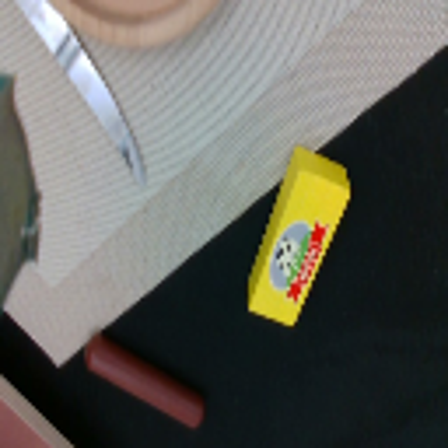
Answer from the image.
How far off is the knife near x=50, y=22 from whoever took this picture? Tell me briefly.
It's roughly 23.4 centimeters from the lens.
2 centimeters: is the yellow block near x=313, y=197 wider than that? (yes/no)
Yes.
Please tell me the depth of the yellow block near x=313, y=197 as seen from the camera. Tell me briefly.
Its depth is about 25.5 centimeters.
